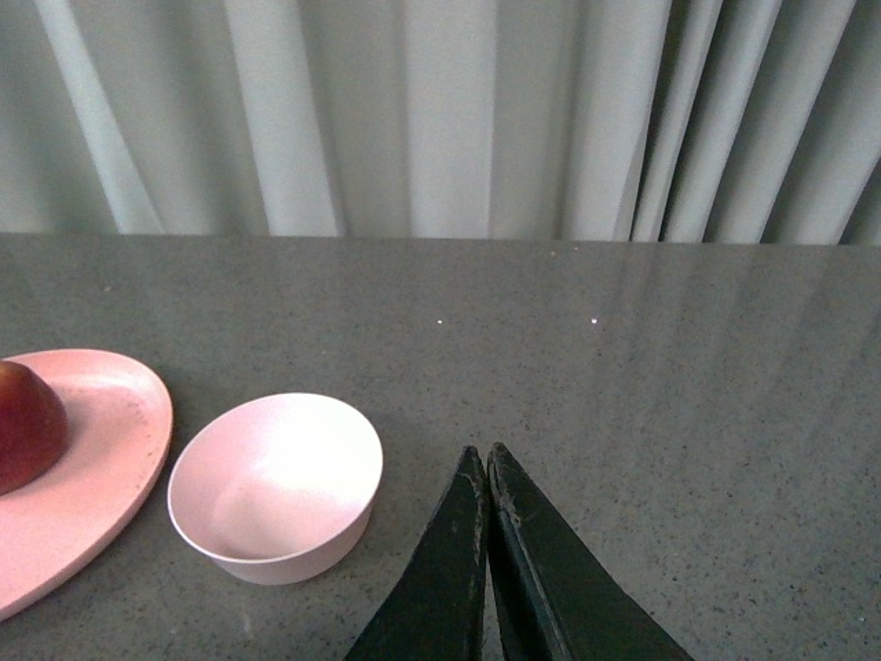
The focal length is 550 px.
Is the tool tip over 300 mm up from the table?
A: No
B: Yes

A

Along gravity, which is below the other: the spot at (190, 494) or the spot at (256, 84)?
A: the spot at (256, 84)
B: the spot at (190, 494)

B

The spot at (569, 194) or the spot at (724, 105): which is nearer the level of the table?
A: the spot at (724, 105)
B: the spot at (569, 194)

B

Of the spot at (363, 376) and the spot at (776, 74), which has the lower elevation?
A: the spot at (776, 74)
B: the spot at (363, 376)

B

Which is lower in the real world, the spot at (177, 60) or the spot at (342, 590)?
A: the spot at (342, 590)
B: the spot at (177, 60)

A

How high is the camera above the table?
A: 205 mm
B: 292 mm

B

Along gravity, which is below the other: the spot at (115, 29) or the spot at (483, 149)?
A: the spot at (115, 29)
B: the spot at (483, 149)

B

